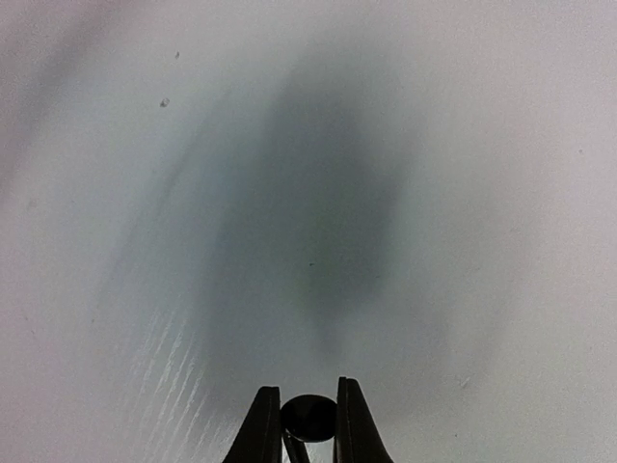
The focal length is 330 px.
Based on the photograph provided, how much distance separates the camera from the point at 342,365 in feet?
0.392

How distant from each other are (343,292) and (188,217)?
0.222ft

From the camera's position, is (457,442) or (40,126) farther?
(40,126)

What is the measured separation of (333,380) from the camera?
0.390ft

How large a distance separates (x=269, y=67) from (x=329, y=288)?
3.87 inches

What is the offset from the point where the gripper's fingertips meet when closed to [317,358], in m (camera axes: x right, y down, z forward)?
(0.007, -0.004, 0.027)

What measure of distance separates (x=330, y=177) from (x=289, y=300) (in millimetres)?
49

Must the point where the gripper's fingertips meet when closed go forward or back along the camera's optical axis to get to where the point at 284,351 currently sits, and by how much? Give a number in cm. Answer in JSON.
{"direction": "forward", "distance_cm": 2.7}

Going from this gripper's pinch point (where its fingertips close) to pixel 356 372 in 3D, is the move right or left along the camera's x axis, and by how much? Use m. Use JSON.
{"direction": "right", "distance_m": 0.022}

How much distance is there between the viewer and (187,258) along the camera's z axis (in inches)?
4.96

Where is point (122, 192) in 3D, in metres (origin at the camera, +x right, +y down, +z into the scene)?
(-0.078, -0.017, 0.130)

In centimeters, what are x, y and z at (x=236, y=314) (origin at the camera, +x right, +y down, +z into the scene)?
(-2.5, 3.2, 12.3)

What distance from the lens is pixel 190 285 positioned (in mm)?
125

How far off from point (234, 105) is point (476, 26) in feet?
0.434

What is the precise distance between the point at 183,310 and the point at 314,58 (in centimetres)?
12.1

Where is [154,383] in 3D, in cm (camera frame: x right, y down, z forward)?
(-6.2, 6.4, 12.1)

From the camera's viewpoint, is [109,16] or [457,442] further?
[109,16]

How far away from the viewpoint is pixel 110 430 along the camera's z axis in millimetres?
118

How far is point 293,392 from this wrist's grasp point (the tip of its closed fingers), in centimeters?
2.7

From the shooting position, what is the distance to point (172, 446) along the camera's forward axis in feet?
0.384

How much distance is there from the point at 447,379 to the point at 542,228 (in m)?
0.079

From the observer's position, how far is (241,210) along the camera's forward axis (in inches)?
5.02

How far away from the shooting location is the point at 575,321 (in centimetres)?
11.6

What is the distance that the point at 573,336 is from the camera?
0.116 m

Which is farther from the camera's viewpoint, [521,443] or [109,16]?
[109,16]
